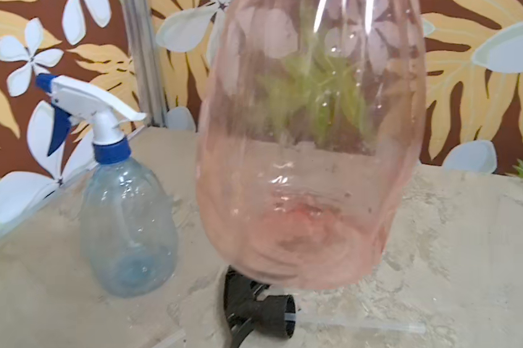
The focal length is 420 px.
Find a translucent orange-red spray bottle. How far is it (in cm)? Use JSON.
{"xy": [310, 98], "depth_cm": 13.2}
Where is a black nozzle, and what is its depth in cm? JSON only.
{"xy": [257, 317], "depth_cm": 34.7}
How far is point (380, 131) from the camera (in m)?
0.136
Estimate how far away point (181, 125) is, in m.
0.802
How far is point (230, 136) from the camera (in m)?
0.145
